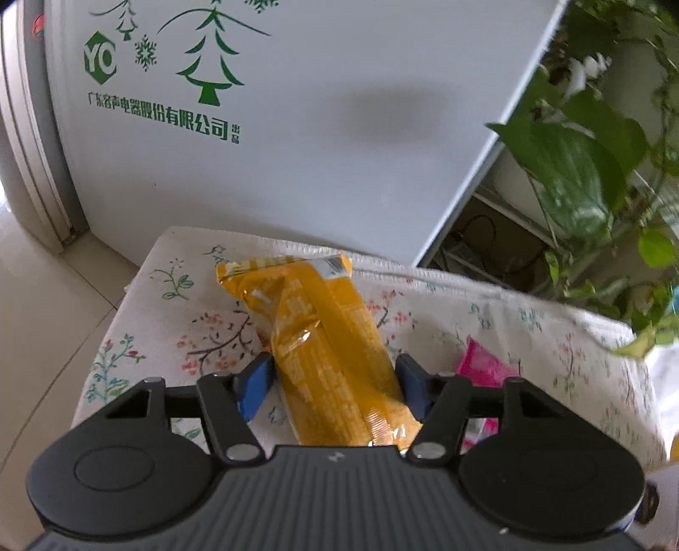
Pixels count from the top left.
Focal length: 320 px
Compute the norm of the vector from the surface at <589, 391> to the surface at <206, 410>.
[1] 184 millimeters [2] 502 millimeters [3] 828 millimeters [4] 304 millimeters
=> [4]
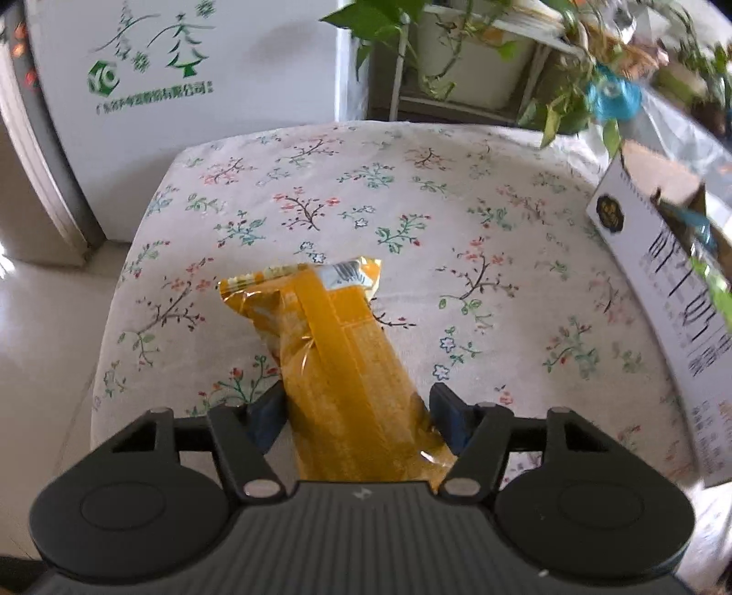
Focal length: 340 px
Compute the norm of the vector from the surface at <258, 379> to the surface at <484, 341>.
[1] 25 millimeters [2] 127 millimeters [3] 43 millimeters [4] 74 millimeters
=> [2]
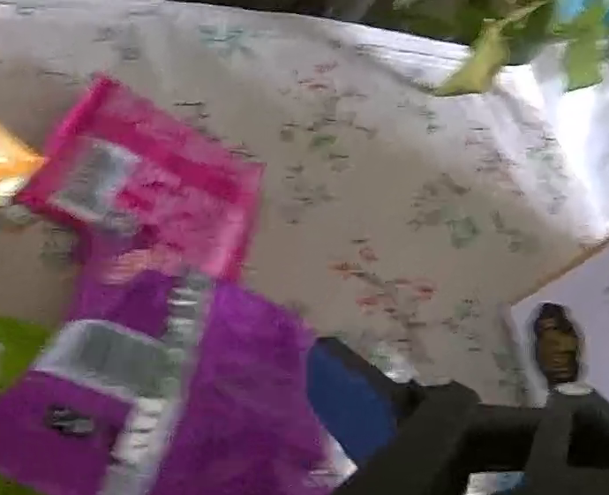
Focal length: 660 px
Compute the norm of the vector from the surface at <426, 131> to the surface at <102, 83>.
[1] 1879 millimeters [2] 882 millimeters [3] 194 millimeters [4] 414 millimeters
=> [3]
